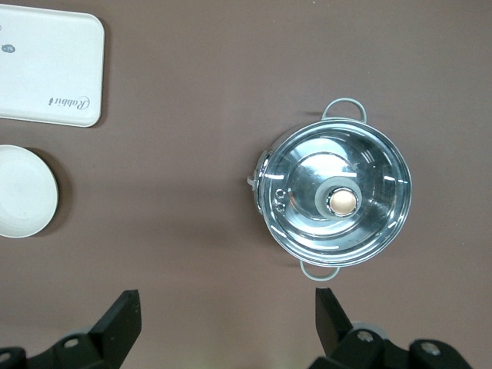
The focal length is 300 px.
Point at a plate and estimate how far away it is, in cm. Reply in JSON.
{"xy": [23, 191], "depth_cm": 63.4}
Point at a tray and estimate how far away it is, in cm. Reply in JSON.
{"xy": [46, 65], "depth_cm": 60.3}
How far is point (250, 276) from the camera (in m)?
0.639
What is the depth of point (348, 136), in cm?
49.6
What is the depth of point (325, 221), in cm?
55.8
